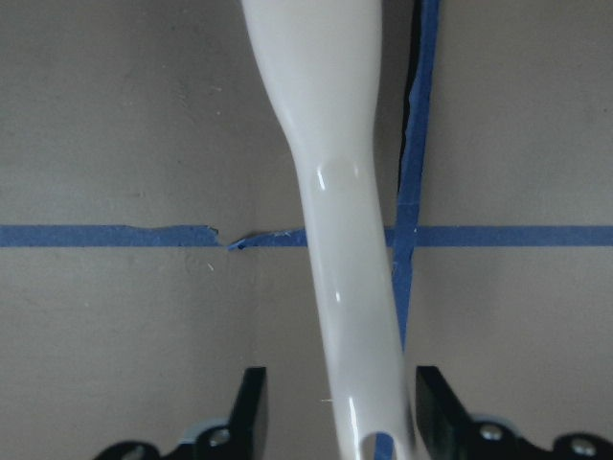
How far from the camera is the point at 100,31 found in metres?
0.165

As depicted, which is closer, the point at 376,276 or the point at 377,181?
the point at 376,276

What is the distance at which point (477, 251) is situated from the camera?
0.665ft

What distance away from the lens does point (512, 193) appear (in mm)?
194

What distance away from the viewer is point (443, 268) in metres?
0.205

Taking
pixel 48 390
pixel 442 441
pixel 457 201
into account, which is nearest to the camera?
pixel 442 441

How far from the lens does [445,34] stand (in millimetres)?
170

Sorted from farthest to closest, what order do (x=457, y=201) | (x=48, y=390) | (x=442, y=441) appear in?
(x=48, y=390)
(x=457, y=201)
(x=442, y=441)

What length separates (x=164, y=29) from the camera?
0.544 feet

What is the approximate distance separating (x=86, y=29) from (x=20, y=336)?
0.471 feet

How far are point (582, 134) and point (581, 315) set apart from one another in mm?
90

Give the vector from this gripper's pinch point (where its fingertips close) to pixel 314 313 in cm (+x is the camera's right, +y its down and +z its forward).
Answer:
(-1.0, -1.9, 5.1)

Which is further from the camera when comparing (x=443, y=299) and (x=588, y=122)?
(x=443, y=299)

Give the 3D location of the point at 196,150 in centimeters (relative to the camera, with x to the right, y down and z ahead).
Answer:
(-4.7, -3.1, 18.2)

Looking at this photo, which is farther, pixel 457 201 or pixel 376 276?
pixel 457 201

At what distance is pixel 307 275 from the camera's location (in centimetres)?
20.3

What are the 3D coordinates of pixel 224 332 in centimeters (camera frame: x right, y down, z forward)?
(-4.2, 5.0, 21.2)

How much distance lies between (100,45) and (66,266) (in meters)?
0.096

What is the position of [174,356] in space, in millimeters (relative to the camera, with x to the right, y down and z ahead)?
(-67, 63, 216)

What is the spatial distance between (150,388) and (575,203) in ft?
0.719

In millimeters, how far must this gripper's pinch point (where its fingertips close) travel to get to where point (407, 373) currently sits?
76

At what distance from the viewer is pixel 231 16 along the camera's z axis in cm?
16.5

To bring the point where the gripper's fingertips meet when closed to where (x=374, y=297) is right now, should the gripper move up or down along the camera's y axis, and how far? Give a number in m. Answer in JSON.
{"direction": "up", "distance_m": 0.040}

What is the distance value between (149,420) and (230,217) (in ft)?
0.393

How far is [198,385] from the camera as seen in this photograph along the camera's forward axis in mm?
222

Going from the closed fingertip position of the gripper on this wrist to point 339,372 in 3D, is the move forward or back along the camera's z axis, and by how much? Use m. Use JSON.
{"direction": "back", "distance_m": 0.033}

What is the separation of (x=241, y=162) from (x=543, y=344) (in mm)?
173
